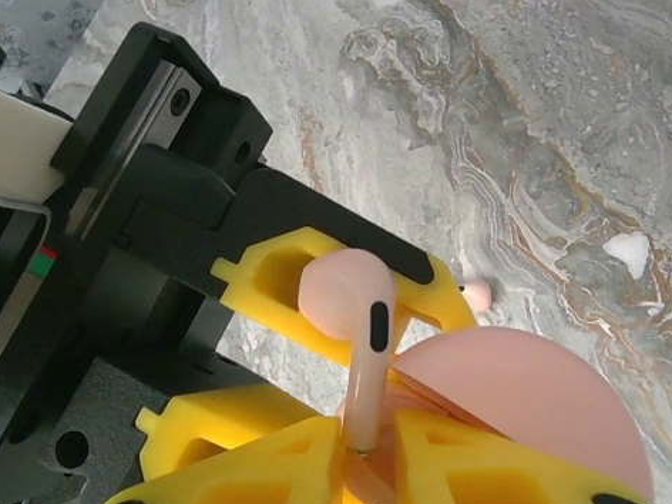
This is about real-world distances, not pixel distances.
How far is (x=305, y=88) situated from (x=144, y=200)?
0.304 meters

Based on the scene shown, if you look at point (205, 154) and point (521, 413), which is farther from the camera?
point (205, 154)

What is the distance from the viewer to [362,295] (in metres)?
0.090

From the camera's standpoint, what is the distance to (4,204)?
0.096 meters

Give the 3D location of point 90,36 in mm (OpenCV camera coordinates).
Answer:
(-251, -221, 567)

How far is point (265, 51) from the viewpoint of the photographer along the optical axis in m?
0.413

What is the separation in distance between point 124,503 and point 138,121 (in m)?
0.071

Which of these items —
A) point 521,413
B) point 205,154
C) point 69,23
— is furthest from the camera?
point 69,23

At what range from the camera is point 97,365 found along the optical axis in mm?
99

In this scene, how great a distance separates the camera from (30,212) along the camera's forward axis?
10.5 cm

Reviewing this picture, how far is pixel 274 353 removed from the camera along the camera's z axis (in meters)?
0.370

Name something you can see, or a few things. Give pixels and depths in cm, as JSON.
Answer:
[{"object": "white fleck", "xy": [628, 252], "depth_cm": 25.4}]

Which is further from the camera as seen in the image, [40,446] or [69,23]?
[69,23]

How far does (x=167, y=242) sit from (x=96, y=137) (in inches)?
1.03

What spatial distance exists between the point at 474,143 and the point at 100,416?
25.5 centimetres

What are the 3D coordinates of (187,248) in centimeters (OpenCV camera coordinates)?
(-2.6, -0.1, 9.9)

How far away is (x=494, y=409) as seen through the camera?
8.2 centimetres

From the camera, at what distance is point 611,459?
81 millimetres
